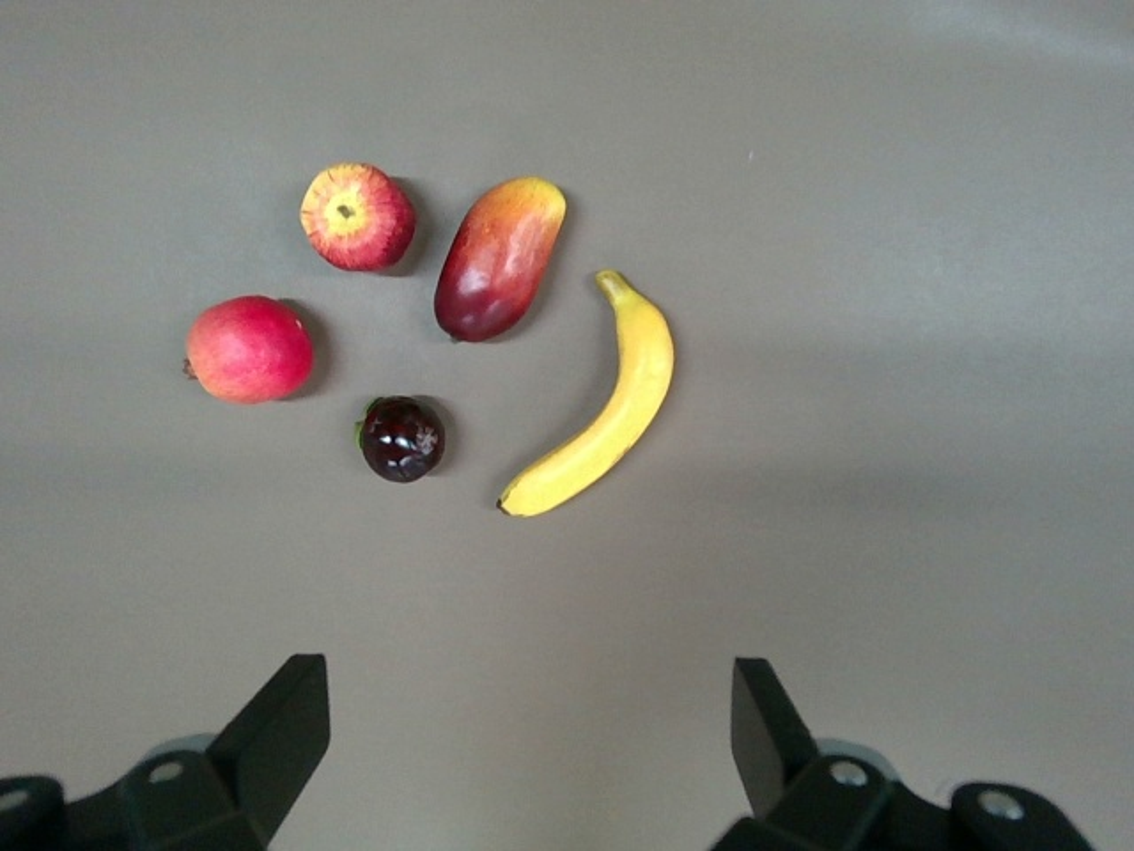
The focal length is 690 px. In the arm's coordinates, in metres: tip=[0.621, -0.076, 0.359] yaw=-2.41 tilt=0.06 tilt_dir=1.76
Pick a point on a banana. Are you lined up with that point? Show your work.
Banana: pixel (580, 461)
Where the gripper would land: (572, 456)
Offset right in the image ≈ 0.005 m
Offset up in the image ≈ -0.003 m
Image right, in the arm's axes = (cos(yaw), sin(yaw)) = (cos(-2.41), sin(-2.41)) = (-0.744, -0.668)
Image up, in the arm's axes = (-sin(yaw), cos(yaw)) = (0.668, -0.744)
Move = offset right · image right + offset up · image up = 0.005 · (-0.744, -0.668) + (-0.003) · (0.668, -0.744) = (-0.006, -0.001) m
Target = tip + move = (0.621, -0.076) + (-0.006, -0.001) = (0.615, -0.077) m
Length of the move = √((-0.006)² + (-0.001)²) = 0.006 m
Lined up (within 0.02 m)? 0.006 < 0.02, so yes
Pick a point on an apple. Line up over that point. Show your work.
Apple: pixel (357, 213)
Where the gripper would land: (572, 456)
Offset right in the image ≈ -0.133 m
Offset up in the image ≈ 0.165 m
Image right, in the arm's axes = (cos(yaw), sin(yaw)) = (cos(-2.41), sin(-2.41)) = (-0.744, -0.668)
Image up, in the arm's axes = (-sin(yaw), cos(yaw)) = (0.668, -0.744)
Move = offset right · image right + offset up · image up = -0.133 · (-0.744, -0.668) + 0.165 · (0.668, -0.744) = (0.209, -0.034) m
Target = tip + move = (0.621, -0.076) + (0.209, -0.034) = (0.830, -0.110) m
Length of the move = √(0.209² + (-0.034)²) = 0.212 m
Already lined up (within 0.02 m)? 0.212 ≥ 0.02, so no
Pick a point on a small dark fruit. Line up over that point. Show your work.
Small dark fruit: pixel (399, 429)
Where the gripper would land: (572, 456)
Offset right in the image ≈ -0.118 m
Offset up in the image ≈ 0.024 m
Image right, in the arm's axes = (cos(yaw), sin(yaw)) = (cos(-2.41), sin(-2.41)) = (-0.744, -0.668)
Image up, in the arm's axes = (-sin(yaw), cos(yaw)) = (0.668, -0.744)
Move = offset right · image right + offset up · image up = -0.118 · (-0.744, -0.668) + 0.024 · (0.668, -0.744) = (0.104, 0.061) m
Target = tip + move = (0.621, -0.076) + (0.104, 0.061) = (0.725, -0.015) m
Length of the move = √(0.104² + 0.061²) = 0.121 m
Already lined up (within 0.02 m)? 0.121 ≥ 0.02, so no
